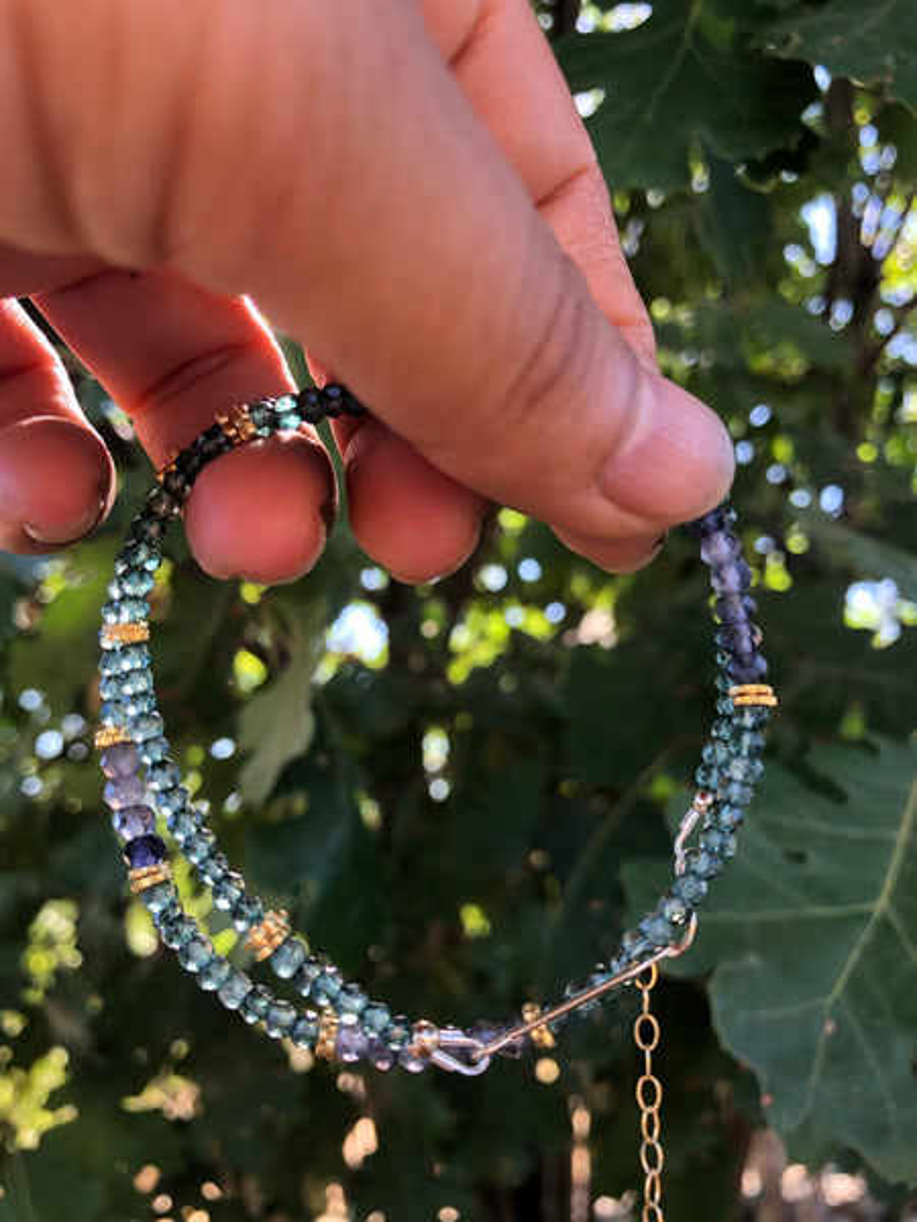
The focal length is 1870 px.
### I want the depth gap: how far behind the beaded necklace at pixel [267, 933] is the point at [891, 878], in centimeters? Digits only.
4.1

### Is the point at [282, 76] at less than 30 centimetres from the camera? Reply YES or NO.
YES

### How far back from the lens is the point at [689, 428], in centimeters? Digits only.
16.9

### Distance of the point at [536, 418] from the lens, in centimeters? Digits only.
16.0

